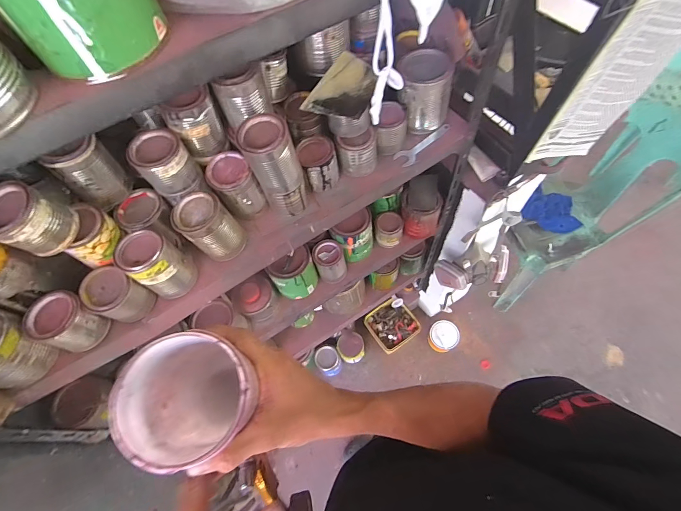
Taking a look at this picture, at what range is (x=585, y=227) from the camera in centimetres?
126.2

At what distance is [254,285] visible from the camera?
0.811 metres

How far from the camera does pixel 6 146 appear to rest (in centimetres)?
28.2

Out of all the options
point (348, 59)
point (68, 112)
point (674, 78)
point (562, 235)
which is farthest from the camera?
point (674, 78)

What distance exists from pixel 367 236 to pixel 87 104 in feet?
2.014

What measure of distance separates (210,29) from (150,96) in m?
0.083

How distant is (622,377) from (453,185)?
1.299 meters

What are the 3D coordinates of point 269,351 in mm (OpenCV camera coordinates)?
(-70, 96, 331)

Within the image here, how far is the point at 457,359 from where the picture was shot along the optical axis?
1.461 m

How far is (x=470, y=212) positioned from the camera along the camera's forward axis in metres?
0.837

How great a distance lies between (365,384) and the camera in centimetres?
145.7

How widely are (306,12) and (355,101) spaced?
212 millimetres

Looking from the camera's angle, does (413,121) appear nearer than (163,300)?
No

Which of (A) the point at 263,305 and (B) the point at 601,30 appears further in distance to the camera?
(A) the point at 263,305

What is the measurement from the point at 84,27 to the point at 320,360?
1.280 meters

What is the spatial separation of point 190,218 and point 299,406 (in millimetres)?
341

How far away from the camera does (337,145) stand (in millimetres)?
605

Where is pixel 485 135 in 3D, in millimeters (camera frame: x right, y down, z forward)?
(358, -294, 805)

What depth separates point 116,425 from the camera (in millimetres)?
252

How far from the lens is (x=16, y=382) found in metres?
0.504

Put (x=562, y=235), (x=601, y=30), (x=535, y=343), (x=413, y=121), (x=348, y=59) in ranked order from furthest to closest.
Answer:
(x=535, y=343) → (x=562, y=235) → (x=413, y=121) → (x=348, y=59) → (x=601, y=30)

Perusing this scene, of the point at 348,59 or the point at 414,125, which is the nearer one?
the point at 348,59

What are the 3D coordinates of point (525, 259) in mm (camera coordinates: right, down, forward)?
(698, 16, 1215)
